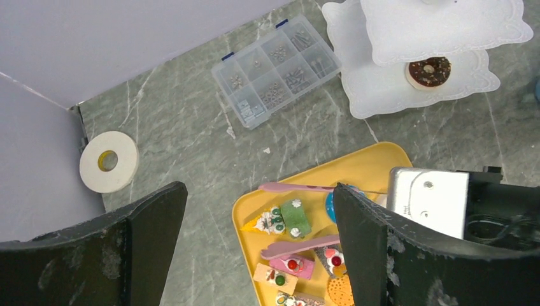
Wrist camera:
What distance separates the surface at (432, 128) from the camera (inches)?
18.4 inches
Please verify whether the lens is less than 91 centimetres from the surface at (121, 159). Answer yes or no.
yes
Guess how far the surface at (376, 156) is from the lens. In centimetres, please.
46.6 centimetres
